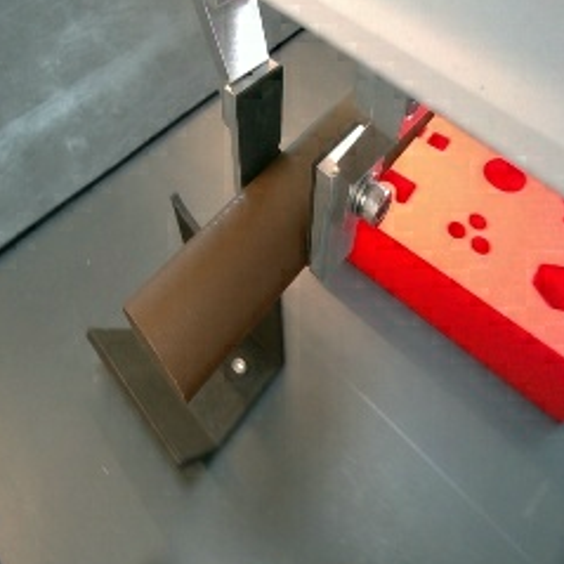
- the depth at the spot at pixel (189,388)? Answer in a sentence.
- That's 0.120 metres.
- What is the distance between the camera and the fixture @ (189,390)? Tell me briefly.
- Roughly 0.121 metres from the viewpoint.
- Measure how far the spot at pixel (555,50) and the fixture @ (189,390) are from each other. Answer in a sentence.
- They're about 0.110 metres apart.
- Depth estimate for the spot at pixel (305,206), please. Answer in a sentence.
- It's 0.143 metres away.
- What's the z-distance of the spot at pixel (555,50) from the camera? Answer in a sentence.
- Its depth is about 0.054 metres.
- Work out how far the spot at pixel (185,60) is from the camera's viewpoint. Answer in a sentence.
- The depth is 0.480 metres.
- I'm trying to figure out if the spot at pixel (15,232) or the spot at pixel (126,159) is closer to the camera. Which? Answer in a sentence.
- I'd say the spot at pixel (15,232).
